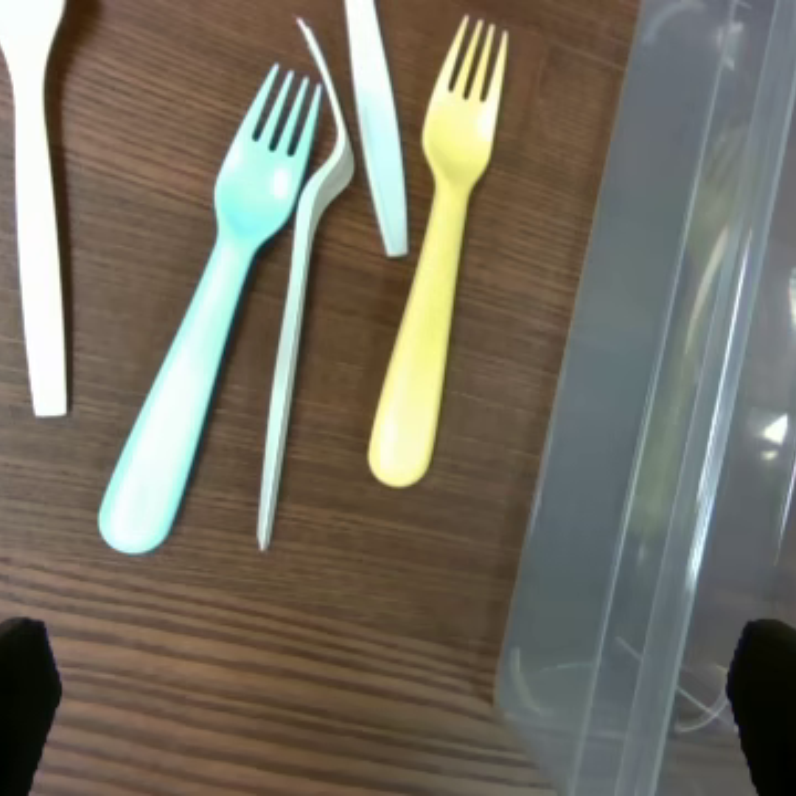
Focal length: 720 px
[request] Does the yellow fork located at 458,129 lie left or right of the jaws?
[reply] right
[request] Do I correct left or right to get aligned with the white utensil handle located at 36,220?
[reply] left
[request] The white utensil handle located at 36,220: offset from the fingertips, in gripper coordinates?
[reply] left: 10.9 cm, then up: 2.6 cm, then forward: 14.6 cm
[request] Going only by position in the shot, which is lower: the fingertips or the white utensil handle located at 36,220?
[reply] the fingertips
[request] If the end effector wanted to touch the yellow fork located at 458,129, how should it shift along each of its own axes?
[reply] right: 2.1 cm, then up: 4.7 cm, then forward: 19.4 cm
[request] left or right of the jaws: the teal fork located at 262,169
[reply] left
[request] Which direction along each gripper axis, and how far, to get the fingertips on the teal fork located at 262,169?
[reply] left: 4.4 cm, then up: 3.7 cm, then forward: 16.9 cm
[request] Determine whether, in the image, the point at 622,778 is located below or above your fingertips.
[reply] below
